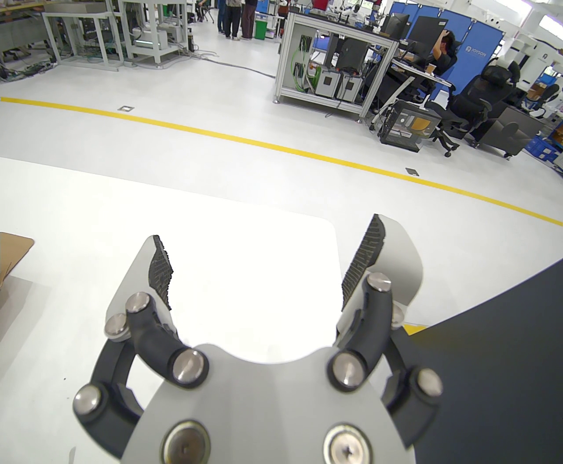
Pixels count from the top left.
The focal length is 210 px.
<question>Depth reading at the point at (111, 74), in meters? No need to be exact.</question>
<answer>Approximately 2.5 metres.</answer>
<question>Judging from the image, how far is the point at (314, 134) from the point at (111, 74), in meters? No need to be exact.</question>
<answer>approx 2.7 metres</answer>
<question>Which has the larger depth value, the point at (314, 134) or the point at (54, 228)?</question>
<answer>I think the point at (314, 134).</answer>
